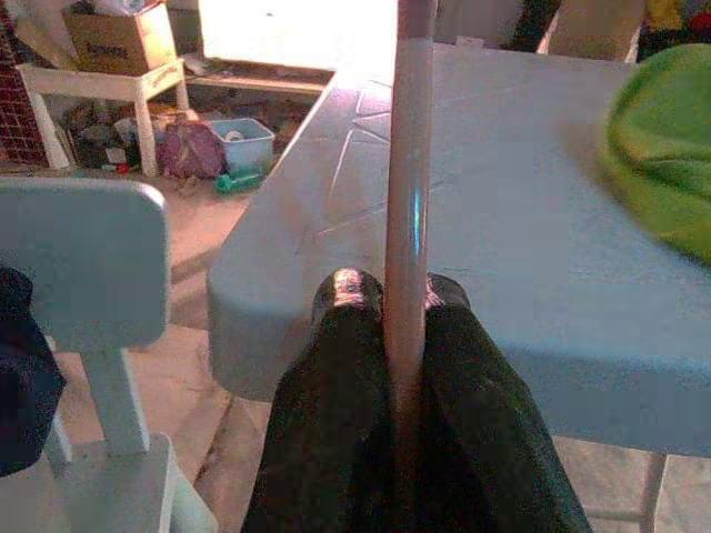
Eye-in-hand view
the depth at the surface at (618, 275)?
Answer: 15.5 cm
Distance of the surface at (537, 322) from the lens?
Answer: 13.1 cm
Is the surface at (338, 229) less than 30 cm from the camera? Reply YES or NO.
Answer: YES
